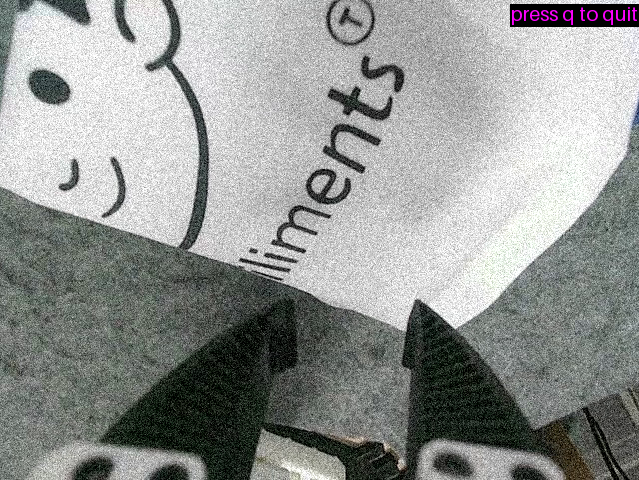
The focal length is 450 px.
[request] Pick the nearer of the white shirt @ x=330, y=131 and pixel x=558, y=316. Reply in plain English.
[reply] The white shirt @ x=330, y=131 sits closer.
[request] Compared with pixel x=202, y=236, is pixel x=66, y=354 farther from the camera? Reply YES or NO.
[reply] YES.
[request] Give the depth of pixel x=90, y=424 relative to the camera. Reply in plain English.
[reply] Roughly 249 mm from the viewpoint.
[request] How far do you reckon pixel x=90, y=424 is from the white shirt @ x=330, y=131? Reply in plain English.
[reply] It's about 223 mm.
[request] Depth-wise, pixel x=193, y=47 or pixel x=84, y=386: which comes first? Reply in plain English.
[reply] That's pixel x=193, y=47.
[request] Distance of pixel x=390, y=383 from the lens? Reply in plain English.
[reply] The depth is 238 mm.
